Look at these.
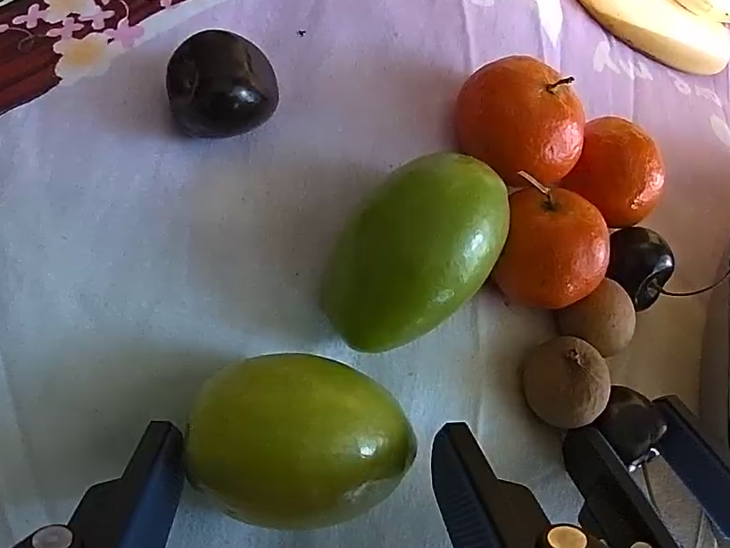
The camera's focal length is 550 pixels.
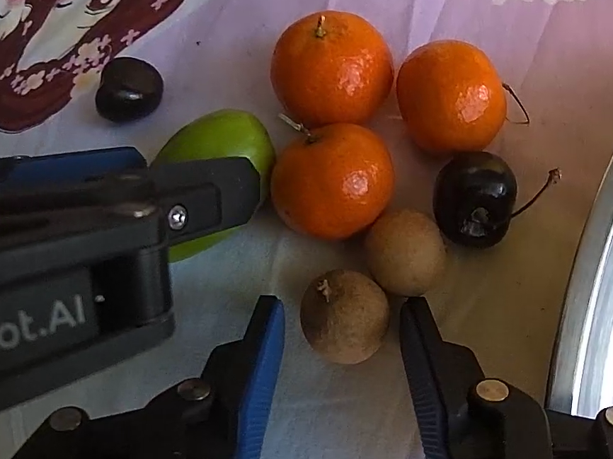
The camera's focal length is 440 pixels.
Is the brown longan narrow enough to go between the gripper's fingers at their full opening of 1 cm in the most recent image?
No.

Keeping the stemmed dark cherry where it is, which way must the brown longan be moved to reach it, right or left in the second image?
Right.

